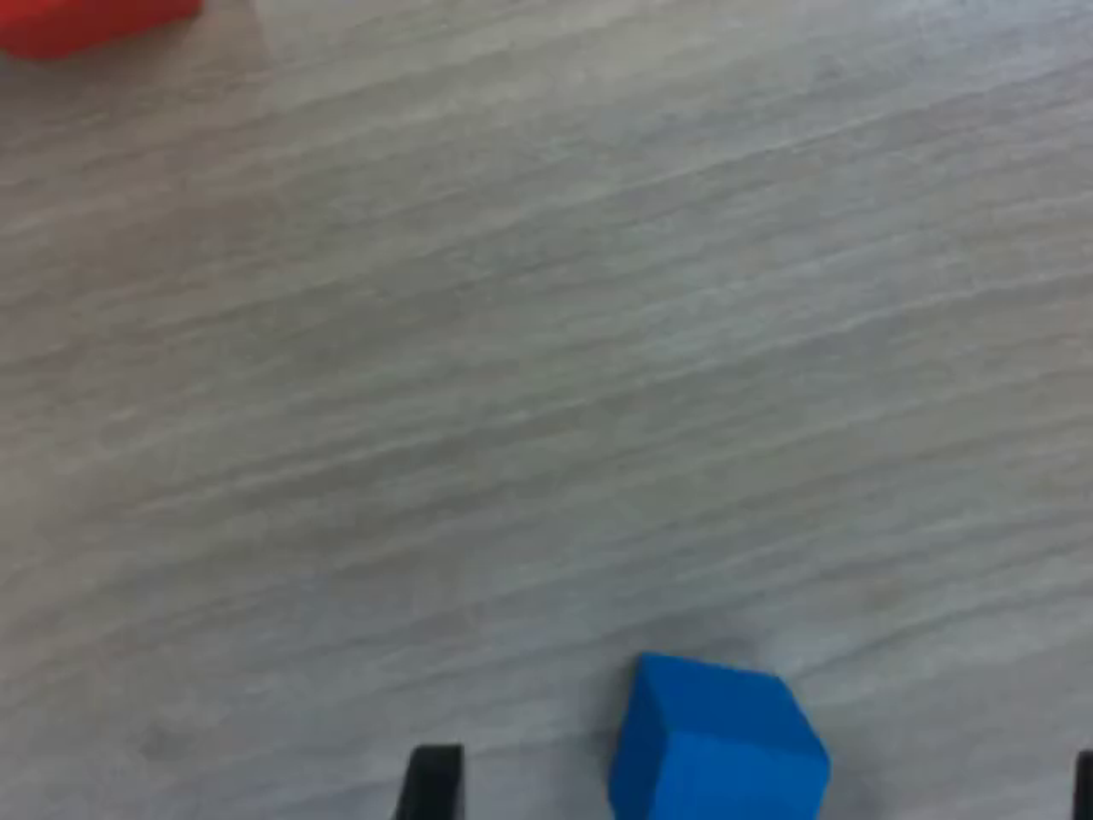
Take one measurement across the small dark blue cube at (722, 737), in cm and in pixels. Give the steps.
Actual size ≈ 3.3 cm
Endpoints: (619, 737), (818, 737)
Apparent size = 818 - 619 = 199 px
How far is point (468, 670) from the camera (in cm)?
17.4
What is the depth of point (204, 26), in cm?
14.8
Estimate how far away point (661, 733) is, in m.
0.155
